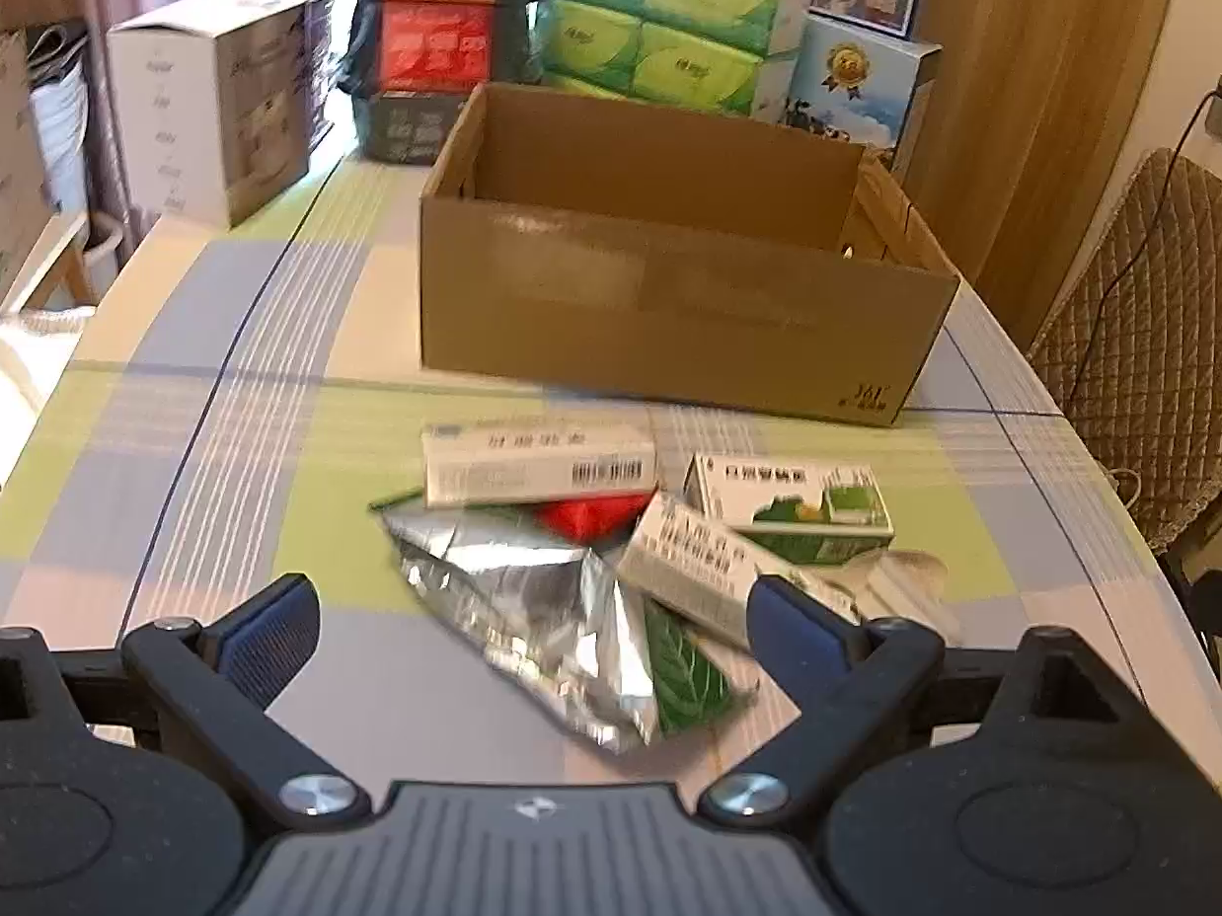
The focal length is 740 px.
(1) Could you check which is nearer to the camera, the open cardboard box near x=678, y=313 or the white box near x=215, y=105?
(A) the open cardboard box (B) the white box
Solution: (A) the open cardboard box
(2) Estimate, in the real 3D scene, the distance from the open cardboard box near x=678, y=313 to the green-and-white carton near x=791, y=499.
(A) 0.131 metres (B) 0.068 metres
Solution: (A) 0.131 metres
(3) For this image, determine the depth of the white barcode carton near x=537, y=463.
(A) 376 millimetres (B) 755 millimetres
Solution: (A) 376 millimetres
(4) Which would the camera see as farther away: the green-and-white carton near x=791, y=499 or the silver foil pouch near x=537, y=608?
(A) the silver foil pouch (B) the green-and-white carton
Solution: (B) the green-and-white carton
